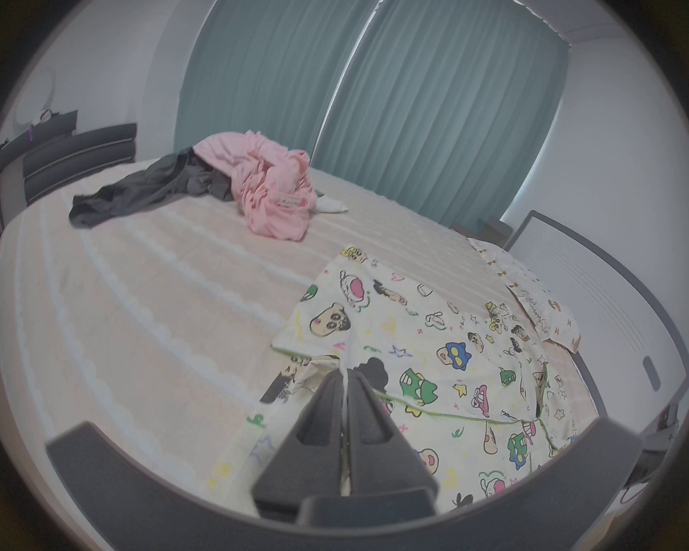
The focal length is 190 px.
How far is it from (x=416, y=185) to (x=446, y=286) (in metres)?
1.193

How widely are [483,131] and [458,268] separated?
133.3 cm

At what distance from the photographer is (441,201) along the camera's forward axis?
4.376 ft

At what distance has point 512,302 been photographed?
51.6cm

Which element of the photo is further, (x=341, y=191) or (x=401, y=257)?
(x=341, y=191)

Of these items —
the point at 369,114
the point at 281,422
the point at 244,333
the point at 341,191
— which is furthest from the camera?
the point at 369,114

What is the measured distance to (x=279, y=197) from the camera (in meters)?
0.298

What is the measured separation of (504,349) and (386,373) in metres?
0.292

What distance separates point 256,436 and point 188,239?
274 millimetres

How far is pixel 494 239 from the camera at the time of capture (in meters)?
1.237

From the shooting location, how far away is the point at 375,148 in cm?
119.4

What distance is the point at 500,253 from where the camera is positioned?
2.517 ft

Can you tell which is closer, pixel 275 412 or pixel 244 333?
pixel 275 412

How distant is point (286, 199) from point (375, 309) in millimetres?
237

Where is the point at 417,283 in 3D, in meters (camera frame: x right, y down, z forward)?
(0.124, 0.014, 0.299)

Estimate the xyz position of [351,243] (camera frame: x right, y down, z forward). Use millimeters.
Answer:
(15, -70, 395)

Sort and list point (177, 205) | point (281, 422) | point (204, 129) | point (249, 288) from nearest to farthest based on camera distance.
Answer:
1. point (281, 422)
2. point (249, 288)
3. point (177, 205)
4. point (204, 129)

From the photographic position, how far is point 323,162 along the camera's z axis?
1.294 m

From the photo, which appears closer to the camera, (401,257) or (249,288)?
(249,288)

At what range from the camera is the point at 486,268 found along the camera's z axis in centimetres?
70.2

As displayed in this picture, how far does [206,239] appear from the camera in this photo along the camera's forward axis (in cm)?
24.4

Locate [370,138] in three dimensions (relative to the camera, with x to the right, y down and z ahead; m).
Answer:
(0.192, -0.997, 1.158)

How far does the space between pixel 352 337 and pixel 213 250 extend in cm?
22.4
